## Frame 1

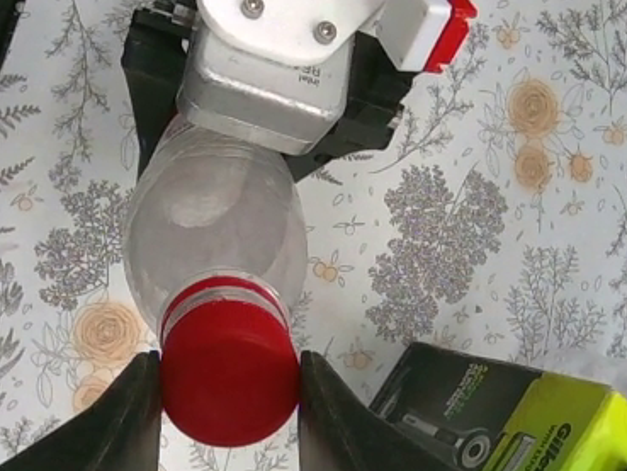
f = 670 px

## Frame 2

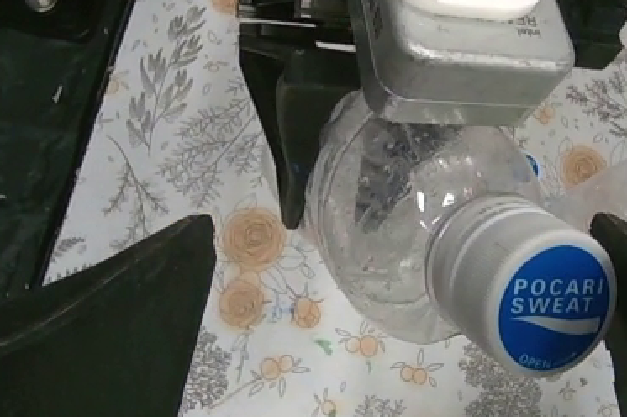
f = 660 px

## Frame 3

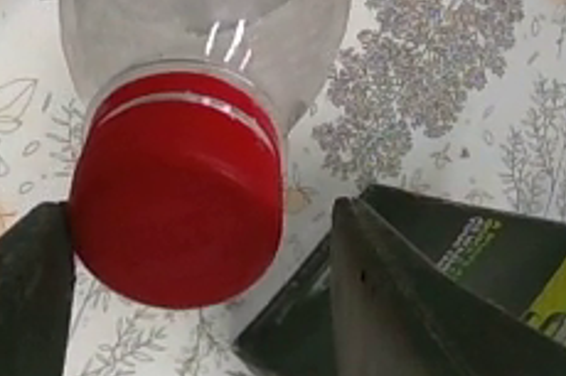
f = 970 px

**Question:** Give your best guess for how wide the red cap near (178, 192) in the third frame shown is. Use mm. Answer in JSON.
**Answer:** {"result_mm": 30}

